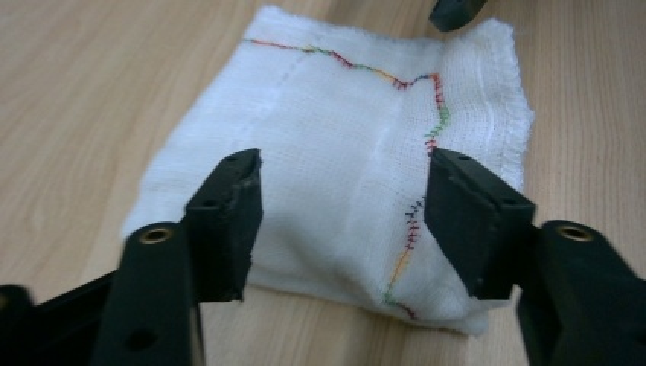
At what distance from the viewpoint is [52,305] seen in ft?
0.208

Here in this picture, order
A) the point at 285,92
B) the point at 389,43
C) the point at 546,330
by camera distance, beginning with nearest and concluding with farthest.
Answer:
the point at 546,330 → the point at 285,92 → the point at 389,43

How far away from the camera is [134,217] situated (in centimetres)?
12.6

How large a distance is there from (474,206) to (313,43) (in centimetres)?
11.8

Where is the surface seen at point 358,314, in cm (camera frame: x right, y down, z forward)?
(1.3, 5.0, 12.5)

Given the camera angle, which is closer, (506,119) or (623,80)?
(506,119)

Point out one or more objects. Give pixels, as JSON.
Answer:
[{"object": "cloth", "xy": [343, 145]}]

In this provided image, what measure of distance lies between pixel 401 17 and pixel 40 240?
8.85 inches

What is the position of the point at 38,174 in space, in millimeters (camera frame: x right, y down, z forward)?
(-148, -5, 170)

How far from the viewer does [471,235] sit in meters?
0.081

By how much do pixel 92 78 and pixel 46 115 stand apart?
0.033 metres

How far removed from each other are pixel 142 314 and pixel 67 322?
2.5cm

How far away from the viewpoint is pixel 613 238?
0.424ft

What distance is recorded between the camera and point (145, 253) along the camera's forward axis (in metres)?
0.066

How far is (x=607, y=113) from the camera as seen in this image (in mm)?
156

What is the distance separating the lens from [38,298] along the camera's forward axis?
140 millimetres

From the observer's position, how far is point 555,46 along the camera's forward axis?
0.584 ft

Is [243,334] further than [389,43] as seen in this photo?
No
